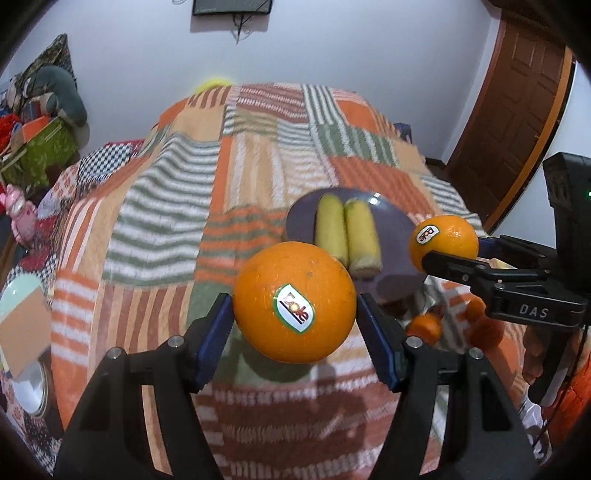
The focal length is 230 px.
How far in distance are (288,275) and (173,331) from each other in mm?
142

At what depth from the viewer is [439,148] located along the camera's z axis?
5.897 feet

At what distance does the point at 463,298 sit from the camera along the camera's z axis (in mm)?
239

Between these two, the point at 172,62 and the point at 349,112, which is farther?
the point at 172,62

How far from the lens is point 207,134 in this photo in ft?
1.258

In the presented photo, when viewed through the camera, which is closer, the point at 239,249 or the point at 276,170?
the point at 239,249

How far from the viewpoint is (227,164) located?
350 millimetres

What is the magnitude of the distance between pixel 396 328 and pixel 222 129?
1.461ft

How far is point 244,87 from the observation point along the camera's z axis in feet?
1.610

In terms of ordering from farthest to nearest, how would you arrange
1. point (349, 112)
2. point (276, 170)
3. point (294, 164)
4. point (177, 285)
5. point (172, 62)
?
point (172, 62)
point (349, 112)
point (294, 164)
point (276, 170)
point (177, 285)

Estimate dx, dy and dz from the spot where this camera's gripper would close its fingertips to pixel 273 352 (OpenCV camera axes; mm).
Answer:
(-10, 18, -35)

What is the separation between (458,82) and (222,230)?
86.49 inches

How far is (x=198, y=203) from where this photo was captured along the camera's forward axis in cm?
29.4

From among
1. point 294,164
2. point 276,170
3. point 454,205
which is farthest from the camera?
point 454,205

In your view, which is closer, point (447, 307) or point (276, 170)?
point (447, 307)

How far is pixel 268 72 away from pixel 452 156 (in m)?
1.858

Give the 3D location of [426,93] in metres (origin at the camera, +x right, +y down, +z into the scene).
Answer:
(1.023, -1.134, 1.300)

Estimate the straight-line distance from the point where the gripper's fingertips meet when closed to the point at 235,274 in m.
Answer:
0.119

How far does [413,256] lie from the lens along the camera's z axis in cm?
16.3

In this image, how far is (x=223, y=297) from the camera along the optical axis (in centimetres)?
10.3

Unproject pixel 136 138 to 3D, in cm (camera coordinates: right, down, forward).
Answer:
(-99.6, -61.7, 104.8)

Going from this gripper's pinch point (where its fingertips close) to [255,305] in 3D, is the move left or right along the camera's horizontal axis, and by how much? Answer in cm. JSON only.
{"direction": "left", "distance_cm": 1.8}

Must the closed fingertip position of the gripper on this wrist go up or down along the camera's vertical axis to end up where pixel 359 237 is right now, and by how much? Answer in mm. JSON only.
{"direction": "up", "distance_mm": 35}

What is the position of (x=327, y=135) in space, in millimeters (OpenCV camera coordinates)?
(69, -235, 478)

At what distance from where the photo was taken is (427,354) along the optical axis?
0.063m

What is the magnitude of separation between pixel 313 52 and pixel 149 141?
43.10 inches

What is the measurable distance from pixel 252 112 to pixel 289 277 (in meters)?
0.452
